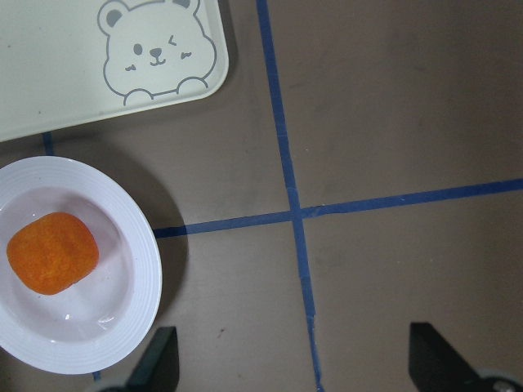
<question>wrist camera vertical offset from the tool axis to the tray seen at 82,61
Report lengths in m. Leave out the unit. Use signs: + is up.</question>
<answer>+0.166</answer>
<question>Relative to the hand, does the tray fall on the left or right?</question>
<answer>left</answer>
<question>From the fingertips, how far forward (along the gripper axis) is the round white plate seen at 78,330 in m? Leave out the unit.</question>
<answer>0.232</answer>
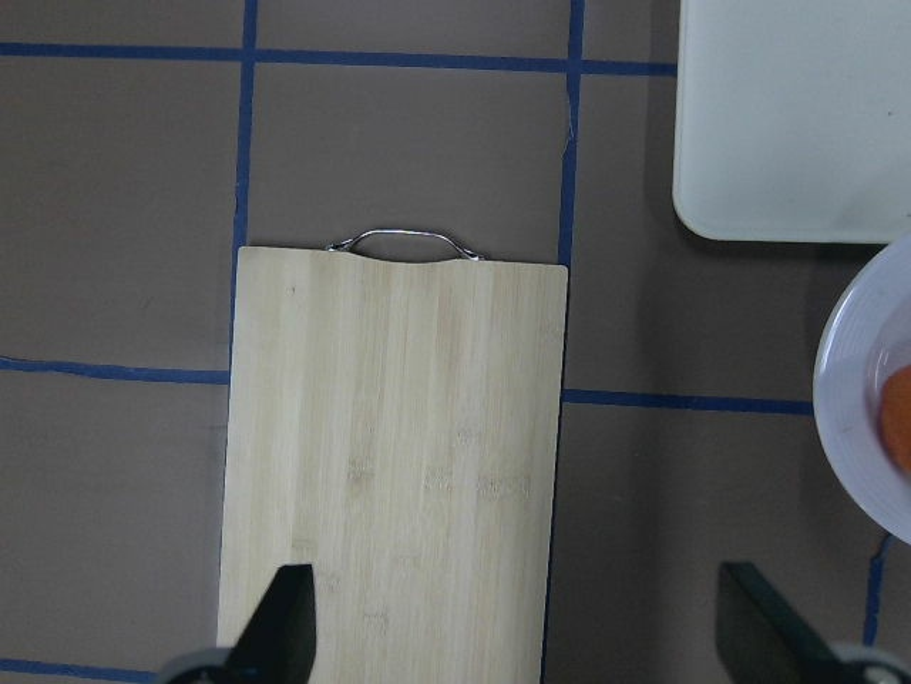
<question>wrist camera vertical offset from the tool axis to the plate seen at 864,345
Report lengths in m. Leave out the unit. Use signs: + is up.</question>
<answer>+0.024</answer>
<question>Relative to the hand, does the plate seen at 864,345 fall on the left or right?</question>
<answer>right</answer>
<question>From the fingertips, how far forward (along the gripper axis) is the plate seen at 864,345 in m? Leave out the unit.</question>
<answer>0.299</answer>
